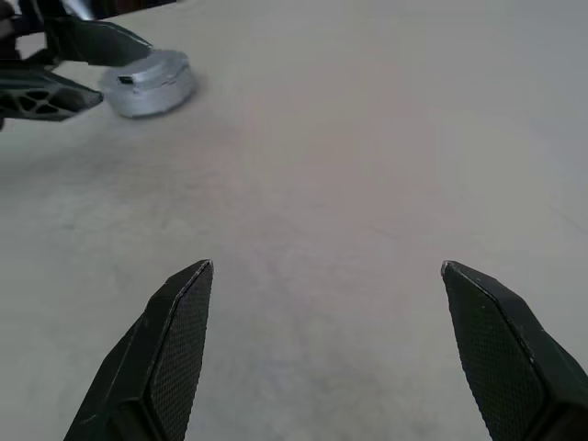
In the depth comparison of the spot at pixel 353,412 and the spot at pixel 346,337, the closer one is the spot at pixel 353,412.
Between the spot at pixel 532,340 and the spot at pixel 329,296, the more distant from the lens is the spot at pixel 329,296.
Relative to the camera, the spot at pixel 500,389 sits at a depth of 74 mm.
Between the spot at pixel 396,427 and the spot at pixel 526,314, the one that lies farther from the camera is the spot at pixel 396,427.
